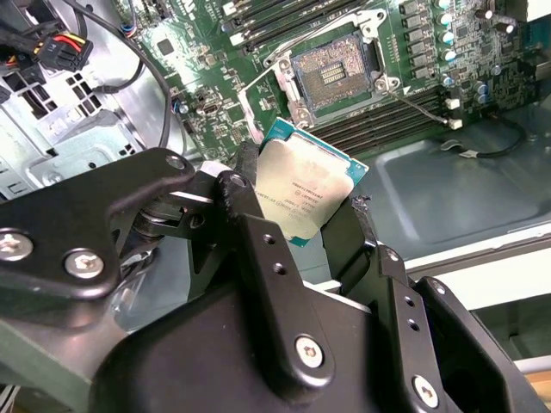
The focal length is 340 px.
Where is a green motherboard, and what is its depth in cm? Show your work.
Pixel: (333, 66)
Edge pixels: (167, 80), (535, 80)
Size in the image = 535 - 167 = 368 px
Real size ~ 31.0 cm
Depth = focal length * real size / size in the image = 340 * 31.0 / 368 = 28.6 cm
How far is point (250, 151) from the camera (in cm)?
13.8
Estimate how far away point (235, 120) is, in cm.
31.6
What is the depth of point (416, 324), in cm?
8.7
